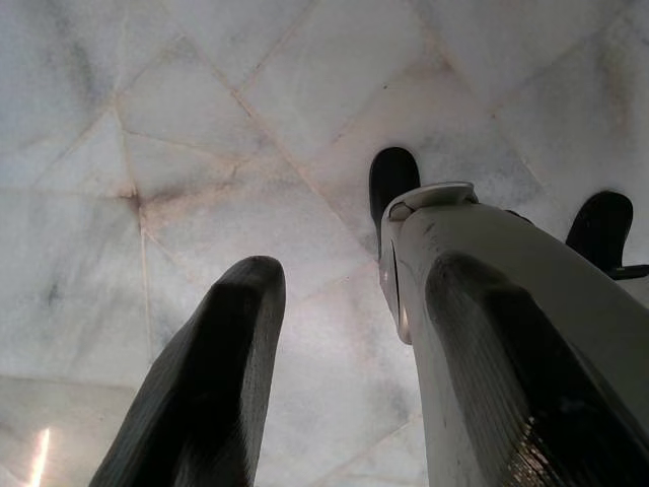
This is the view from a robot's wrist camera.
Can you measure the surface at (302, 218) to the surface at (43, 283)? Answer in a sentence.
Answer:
As the crow flies, the surface at (302, 218) to the surface at (43, 283) is 0.464 metres.
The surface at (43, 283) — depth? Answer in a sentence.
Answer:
Along the camera's viewing axis, the surface at (43, 283) is 0.697 metres out.
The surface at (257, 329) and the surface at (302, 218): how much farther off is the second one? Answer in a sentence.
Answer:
Seen from the camera, the surface at (302, 218) lies further off than the surface at (257, 329) by about 0.562 metres.
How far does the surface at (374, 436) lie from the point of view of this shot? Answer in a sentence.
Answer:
Along the camera's viewing axis, the surface at (374, 436) is 0.696 metres out.
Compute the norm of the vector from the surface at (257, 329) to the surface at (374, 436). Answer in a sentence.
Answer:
The 3D distance between the surface at (257, 329) and the surface at (374, 436) comes to 0.709 metres.
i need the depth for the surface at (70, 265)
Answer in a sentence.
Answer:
The distance between the lens and the surface at (70, 265) is 0.686 metres.
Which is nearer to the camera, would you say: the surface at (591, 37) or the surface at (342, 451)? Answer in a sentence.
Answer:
Between the surface at (342, 451) and the surface at (591, 37), the nearer to the camera turns out to be the surface at (591, 37).
